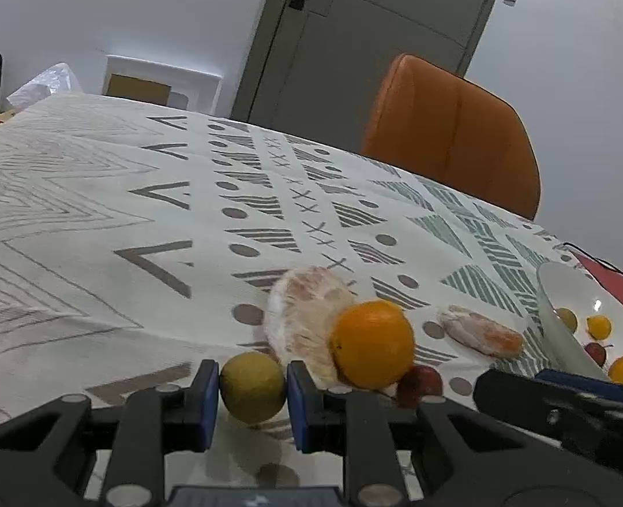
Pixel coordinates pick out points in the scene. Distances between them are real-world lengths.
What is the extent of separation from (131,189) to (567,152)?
127.7 cm

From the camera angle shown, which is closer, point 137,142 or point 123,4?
point 137,142

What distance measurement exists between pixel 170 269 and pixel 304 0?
5.084ft

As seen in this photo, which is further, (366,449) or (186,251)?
(186,251)

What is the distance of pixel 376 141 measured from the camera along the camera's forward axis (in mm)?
694

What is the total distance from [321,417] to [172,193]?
0.226m

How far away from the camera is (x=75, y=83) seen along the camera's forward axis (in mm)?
1317

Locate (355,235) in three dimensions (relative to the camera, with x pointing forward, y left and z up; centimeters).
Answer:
(33.2, -3.4, 1.4)

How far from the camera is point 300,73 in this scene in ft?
5.214

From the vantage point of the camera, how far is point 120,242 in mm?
220

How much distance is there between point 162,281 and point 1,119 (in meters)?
1.659

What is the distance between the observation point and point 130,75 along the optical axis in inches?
56.38

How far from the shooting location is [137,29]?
136.9 cm

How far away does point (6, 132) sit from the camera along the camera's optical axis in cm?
28.8

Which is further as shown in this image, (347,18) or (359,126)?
(359,126)

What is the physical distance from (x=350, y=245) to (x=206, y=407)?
0.225 meters

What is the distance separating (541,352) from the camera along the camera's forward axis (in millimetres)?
294

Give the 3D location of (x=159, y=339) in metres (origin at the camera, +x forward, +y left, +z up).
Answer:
(0.181, 0.068, -0.039)

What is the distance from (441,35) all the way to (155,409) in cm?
186.7

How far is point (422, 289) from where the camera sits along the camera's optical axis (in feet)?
1.010

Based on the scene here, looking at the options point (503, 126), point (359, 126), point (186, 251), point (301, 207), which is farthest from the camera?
point (359, 126)

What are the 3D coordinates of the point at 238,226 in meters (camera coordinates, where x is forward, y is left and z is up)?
(0.280, 0.048, 0.018)

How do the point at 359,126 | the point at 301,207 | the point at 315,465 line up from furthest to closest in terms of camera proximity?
the point at 359,126 → the point at 301,207 → the point at 315,465
